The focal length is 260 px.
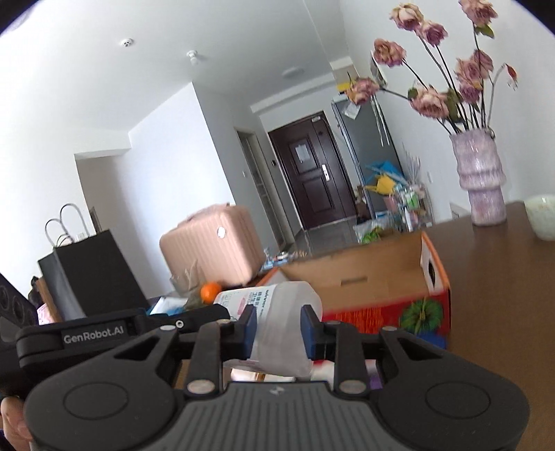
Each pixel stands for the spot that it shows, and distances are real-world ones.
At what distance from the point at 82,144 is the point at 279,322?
362.7 centimetres

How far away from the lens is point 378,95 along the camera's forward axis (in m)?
2.300

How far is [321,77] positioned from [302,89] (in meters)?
0.409

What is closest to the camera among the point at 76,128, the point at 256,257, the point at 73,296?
the point at 73,296

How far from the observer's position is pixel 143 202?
131.55 inches

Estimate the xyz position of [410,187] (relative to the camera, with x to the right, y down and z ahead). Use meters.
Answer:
(1.098, -0.525, 1.922)

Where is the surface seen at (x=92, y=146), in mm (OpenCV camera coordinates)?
(-2449, -1365, 2511)

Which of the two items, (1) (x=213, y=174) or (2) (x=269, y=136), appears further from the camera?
(2) (x=269, y=136)

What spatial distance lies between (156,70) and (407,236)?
289.4 centimetres

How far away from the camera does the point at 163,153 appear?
3006mm

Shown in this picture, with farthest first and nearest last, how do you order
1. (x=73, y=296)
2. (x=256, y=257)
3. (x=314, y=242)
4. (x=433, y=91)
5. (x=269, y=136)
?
1. (x=269, y=136)
2. (x=314, y=242)
3. (x=256, y=257)
4. (x=73, y=296)
5. (x=433, y=91)

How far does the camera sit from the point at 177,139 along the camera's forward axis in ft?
9.488

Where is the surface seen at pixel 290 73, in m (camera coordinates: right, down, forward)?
(0.170, -2.751, 3.332)

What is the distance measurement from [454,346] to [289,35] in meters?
3.220

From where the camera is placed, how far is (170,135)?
2894 mm

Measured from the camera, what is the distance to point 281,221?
4311 millimetres

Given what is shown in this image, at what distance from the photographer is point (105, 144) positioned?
2.731 m

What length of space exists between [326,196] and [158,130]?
10.515 ft

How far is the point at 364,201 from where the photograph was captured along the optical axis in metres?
4.102

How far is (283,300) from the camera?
13.7 cm

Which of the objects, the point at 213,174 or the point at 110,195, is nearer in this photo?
the point at 213,174

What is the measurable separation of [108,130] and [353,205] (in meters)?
4.351

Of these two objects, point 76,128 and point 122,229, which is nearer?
point 76,128
